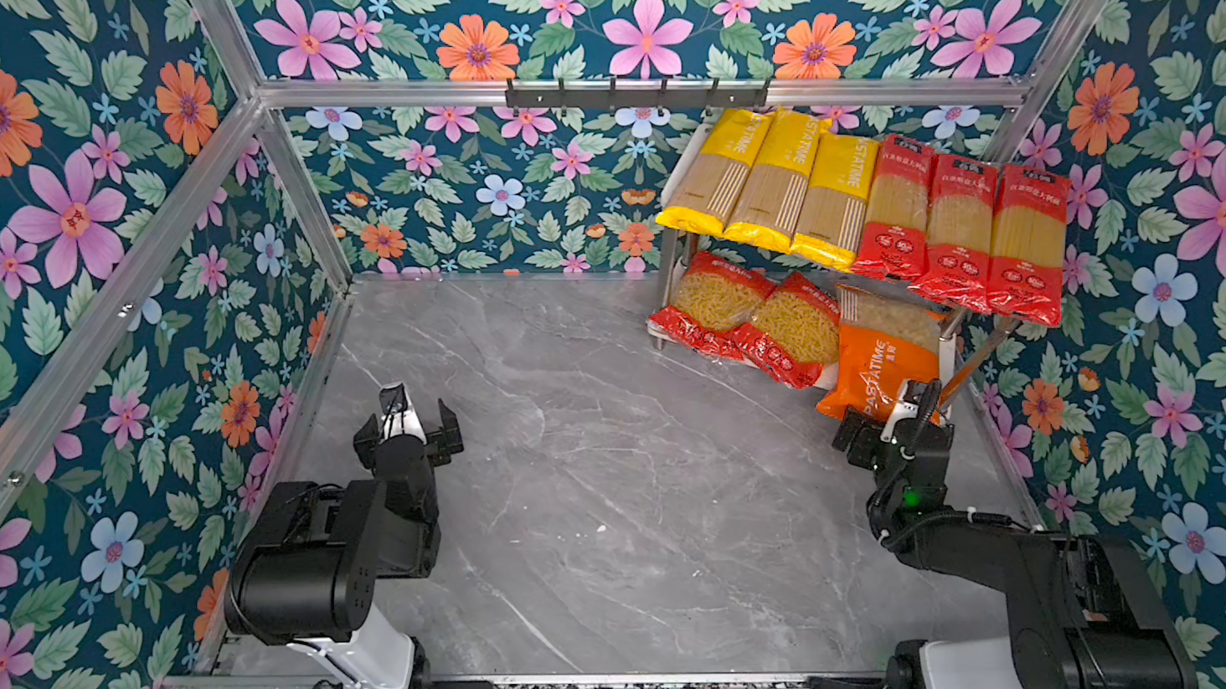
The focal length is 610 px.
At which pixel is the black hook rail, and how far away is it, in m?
(610, 99), 0.940 m
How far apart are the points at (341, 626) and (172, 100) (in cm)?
72.5
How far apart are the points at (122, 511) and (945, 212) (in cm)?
107.8
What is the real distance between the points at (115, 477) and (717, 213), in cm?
79.2
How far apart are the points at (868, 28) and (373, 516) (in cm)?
90.8
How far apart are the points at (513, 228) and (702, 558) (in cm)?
68.3
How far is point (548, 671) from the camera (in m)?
0.794
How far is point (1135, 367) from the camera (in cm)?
79.5
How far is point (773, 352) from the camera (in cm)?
98.2
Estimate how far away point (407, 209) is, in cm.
114.7
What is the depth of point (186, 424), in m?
0.849
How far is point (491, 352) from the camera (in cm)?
112.3
